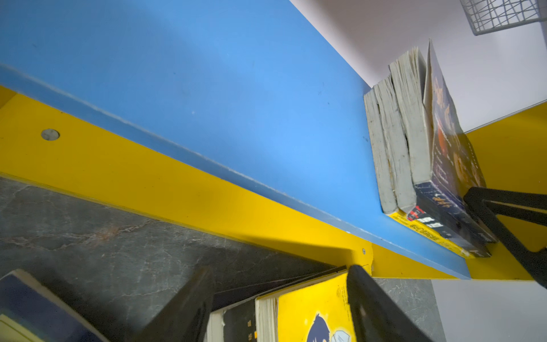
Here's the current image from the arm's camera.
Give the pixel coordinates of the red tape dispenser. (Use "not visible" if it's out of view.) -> not visible
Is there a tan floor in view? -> no
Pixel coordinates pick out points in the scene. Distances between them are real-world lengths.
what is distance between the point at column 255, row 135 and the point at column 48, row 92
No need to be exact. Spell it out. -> eight centimetres
